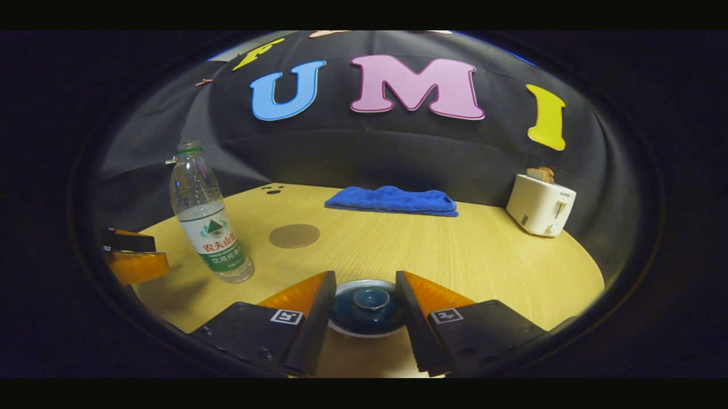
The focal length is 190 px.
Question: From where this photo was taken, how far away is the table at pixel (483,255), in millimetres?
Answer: about 267 mm

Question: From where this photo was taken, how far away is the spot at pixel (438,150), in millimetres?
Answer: about 474 mm

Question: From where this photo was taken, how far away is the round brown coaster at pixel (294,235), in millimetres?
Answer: about 334 mm

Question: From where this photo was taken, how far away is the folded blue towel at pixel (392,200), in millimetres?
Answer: about 498 mm

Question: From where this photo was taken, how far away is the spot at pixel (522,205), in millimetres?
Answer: about 372 mm

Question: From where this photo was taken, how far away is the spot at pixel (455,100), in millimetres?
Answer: about 375 mm

